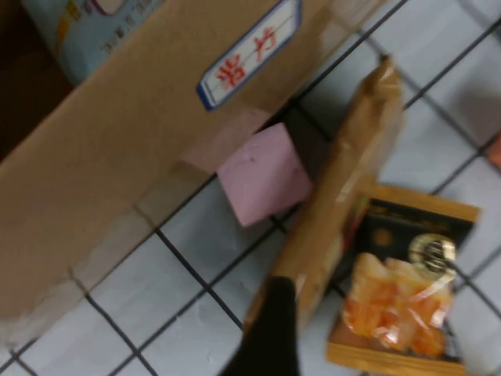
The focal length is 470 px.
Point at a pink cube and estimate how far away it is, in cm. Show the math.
Location: (263, 178)
Opposite edges: (226, 192), (298, 158)
Apparent span = sqrt((298 - 226)**2 + (192 - 158)**2) = 80 px
True span ~ 3.5 cm
Depth = focal length * true span / apparent span = 470 * 3.5 / 80 = 20.6 cm
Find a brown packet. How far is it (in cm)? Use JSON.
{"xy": [310, 254], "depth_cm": 16.9}
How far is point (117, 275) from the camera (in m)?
0.245
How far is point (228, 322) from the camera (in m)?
0.237
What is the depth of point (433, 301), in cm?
20.8
